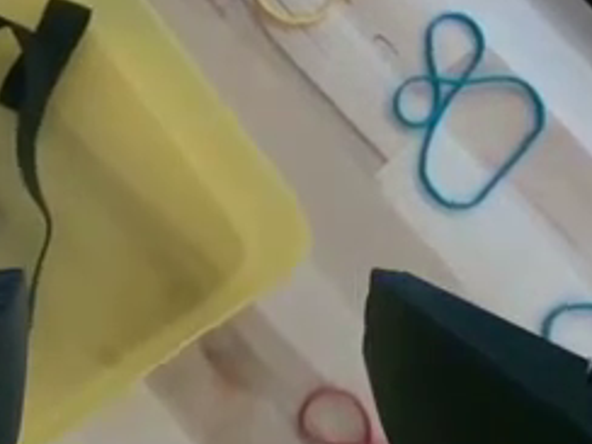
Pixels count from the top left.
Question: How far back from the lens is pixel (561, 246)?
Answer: I'd say 37.7 centimetres.

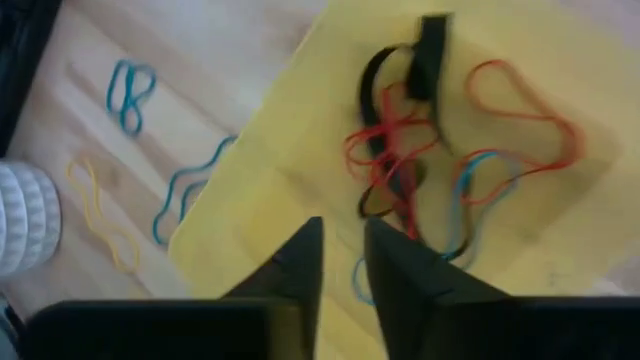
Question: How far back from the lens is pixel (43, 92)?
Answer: I'd say 38.5 centimetres.

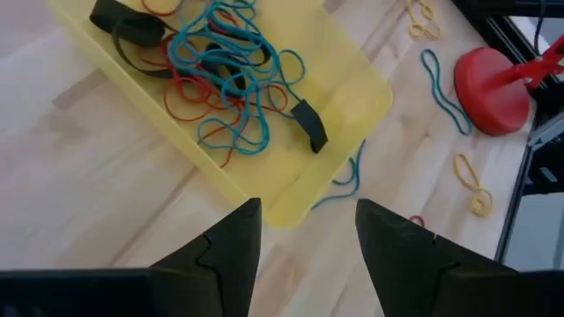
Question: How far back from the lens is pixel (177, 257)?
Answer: I'd say 6.3 centimetres.

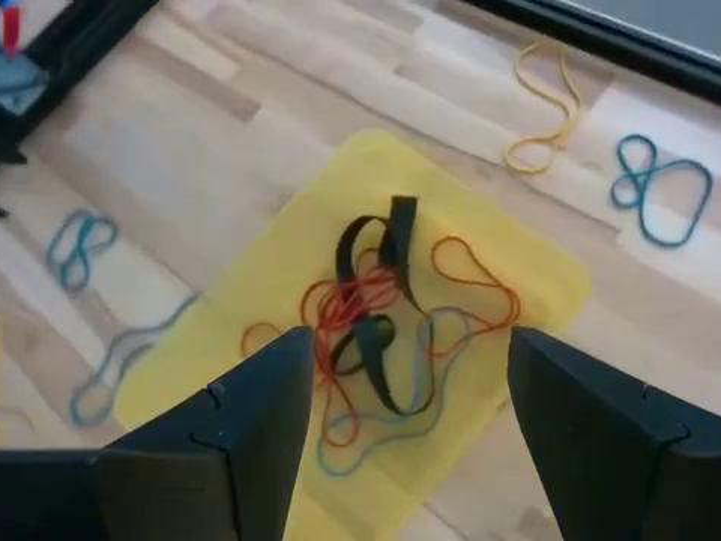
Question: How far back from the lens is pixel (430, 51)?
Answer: I'd say 43.0 centimetres.

